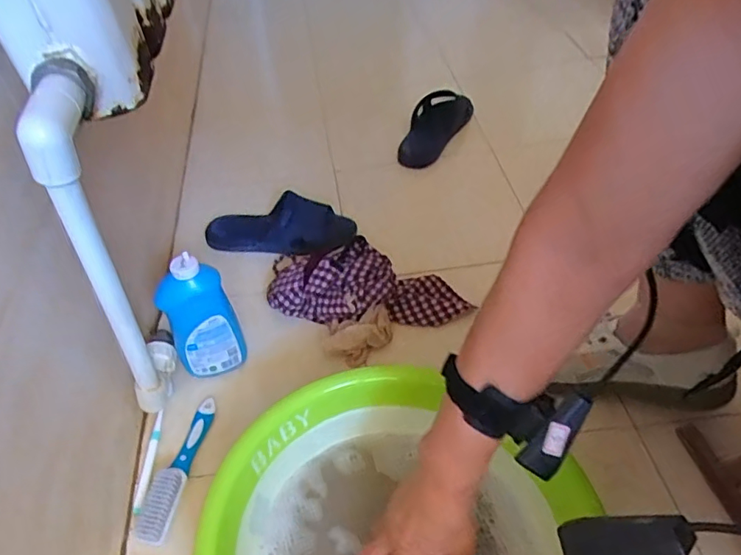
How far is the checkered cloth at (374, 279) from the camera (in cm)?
75.5
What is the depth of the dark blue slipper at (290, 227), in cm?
86.6
